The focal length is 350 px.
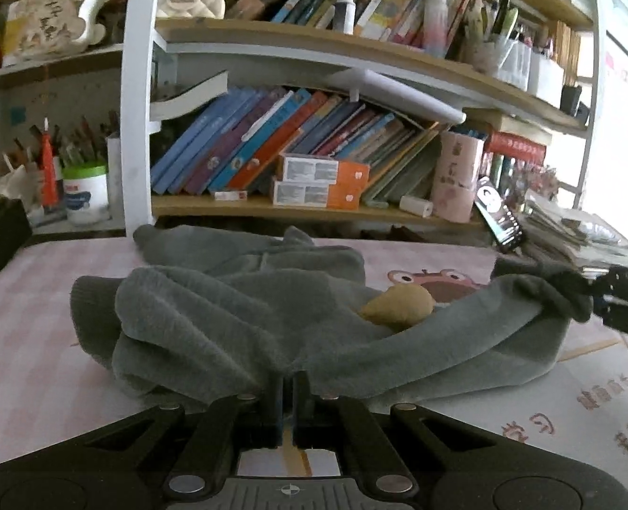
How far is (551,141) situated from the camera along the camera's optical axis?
72.1 centimetres

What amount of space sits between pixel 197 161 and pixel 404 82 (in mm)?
432

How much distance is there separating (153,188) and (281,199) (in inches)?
8.61

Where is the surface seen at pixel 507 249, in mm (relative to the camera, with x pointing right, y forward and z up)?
(390, 640, 20)

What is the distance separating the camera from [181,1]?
15.26 inches

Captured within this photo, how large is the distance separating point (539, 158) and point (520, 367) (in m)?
0.70

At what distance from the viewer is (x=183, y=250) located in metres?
0.42

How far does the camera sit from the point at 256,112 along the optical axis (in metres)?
0.55

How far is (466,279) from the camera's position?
49.1cm

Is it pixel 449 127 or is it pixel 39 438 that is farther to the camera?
pixel 449 127

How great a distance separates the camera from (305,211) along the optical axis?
1.867ft

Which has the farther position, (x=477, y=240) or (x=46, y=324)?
(x=477, y=240)

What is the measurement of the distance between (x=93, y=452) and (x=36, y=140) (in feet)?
2.45

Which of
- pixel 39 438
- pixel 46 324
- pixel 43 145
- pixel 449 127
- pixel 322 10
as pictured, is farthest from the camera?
pixel 449 127

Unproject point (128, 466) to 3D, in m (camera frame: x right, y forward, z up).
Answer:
(-0.038, 0.055, -0.042)

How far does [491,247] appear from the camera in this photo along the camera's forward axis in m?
0.66

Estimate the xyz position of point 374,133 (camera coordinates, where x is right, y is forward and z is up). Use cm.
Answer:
(11.0, 61.1, 22.3)

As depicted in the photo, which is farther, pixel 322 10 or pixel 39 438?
pixel 322 10

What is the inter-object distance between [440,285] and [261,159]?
1.146 feet

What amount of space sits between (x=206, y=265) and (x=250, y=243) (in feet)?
0.22

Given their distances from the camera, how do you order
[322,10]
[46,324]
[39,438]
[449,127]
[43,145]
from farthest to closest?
[449,127], [322,10], [43,145], [46,324], [39,438]

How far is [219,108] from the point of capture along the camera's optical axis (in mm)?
538

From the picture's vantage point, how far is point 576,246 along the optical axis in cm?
51.2
